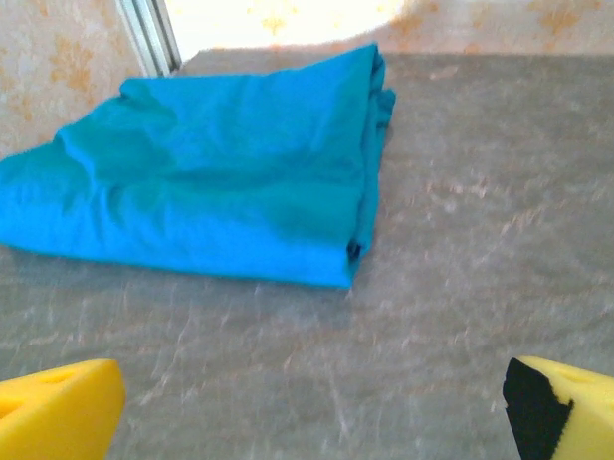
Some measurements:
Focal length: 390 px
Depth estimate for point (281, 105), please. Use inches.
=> 11.2 in
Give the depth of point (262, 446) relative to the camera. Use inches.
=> 5.9 in
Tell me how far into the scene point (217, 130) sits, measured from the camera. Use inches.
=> 10.4 in
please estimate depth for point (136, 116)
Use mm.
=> 288 mm
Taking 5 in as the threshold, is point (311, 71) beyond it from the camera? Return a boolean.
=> true
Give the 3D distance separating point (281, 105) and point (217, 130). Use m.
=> 0.052 m
